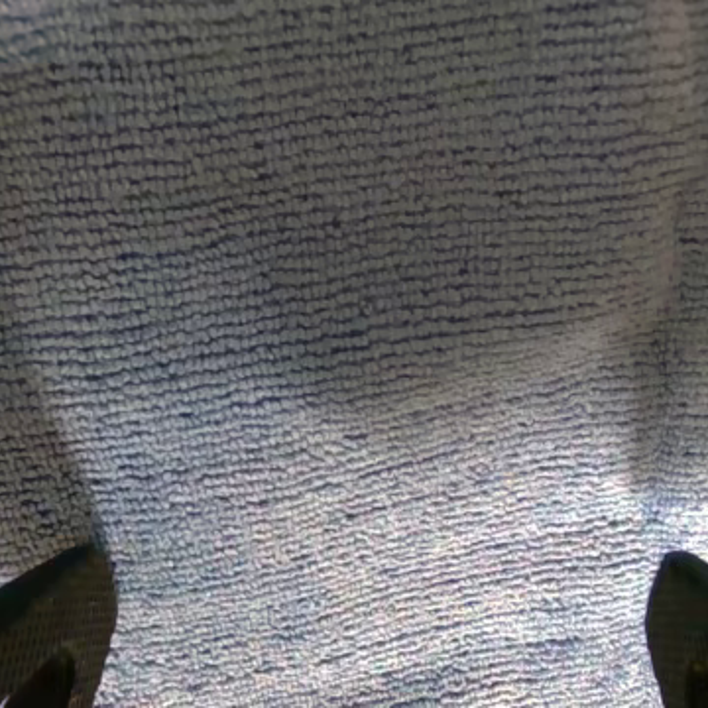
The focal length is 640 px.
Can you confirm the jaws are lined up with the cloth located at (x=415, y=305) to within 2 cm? no
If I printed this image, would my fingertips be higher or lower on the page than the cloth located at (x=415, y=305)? lower
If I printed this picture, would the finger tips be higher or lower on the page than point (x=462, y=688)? higher
